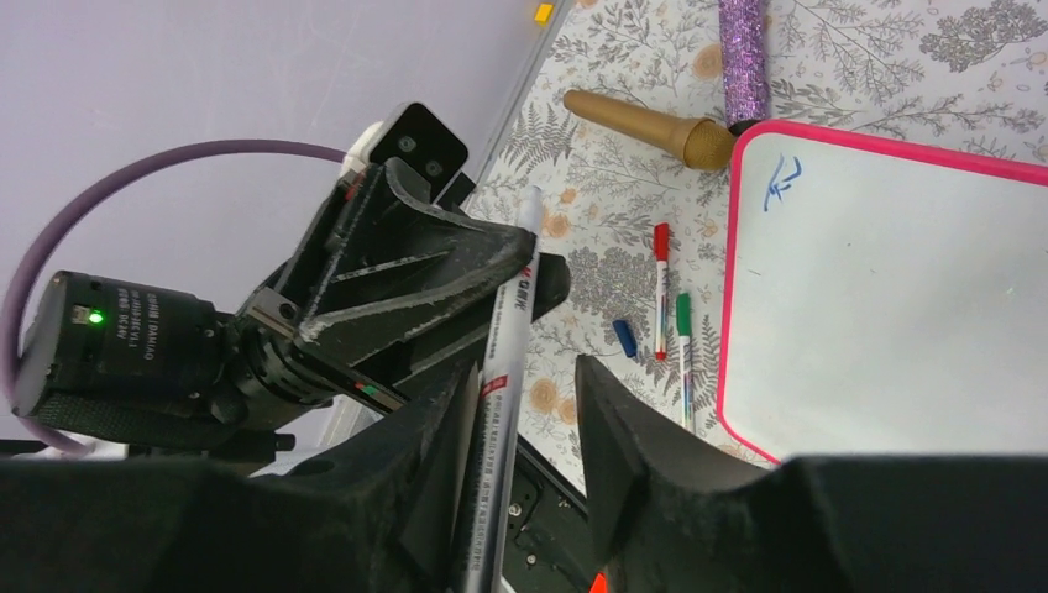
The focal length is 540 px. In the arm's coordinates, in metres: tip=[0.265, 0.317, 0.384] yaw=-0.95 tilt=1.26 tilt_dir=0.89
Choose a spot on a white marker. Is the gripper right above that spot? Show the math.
White marker: at (514, 299)
Spot straight below the gripper: (805, 421)
Error right in the picture ≈ 0.007 m (measured parallel to the ground, though from here the point appears left of the landing spot)
Error up in the picture ≈ 0.016 m
Picture right, in the arm's axes = (cos(yaw), sin(yaw)) = (cos(-0.95), sin(-0.95)) = (0.582, -0.813)
Picture up, in the arm's axes = (-sin(yaw), cos(yaw)) = (0.813, 0.582)
Move = error right × picture right + error up × picture up = 0.007 × (0.582, -0.813) + 0.016 × (0.813, 0.582) = (0.017, 0.004) m
Target = tip + move = (0.265, 0.317) + (0.017, 0.004) = (0.282, 0.321) m
Distance to move = √(0.017² + 0.004²) = 0.017 m
Lined up (within 0.02 m)? 0.017 < 0.02, so yes
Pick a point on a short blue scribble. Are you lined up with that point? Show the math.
Short blue scribble: at (776, 185)
Spot straight below the gripper: (805, 421)
Error right in the picture ≈ 0.031 m (measured parallel to the ground, though from here the point appears left of the landing spot)
Error up in the picture ≈ 0.123 m
Picture right, in the arm's axes = (cos(yaw), sin(yaw)) = (cos(-0.95), sin(-0.95)) = (0.582, -0.813)
Picture up, in the arm's axes = (-sin(yaw), cos(yaw)) = (0.813, 0.582)
Move = error right × picture right + error up × picture up = 0.031 × (0.582, -0.813) + 0.123 × (0.813, 0.582) = (0.118, 0.046) m
Target = tip + move = (0.265, 0.317) + (0.118, 0.046) = (0.383, 0.363) m
Distance to move = √(0.118² + 0.046²) = 0.127 m
Lined up (within 0.02 m)? 0.127 ≥ 0.02, so no
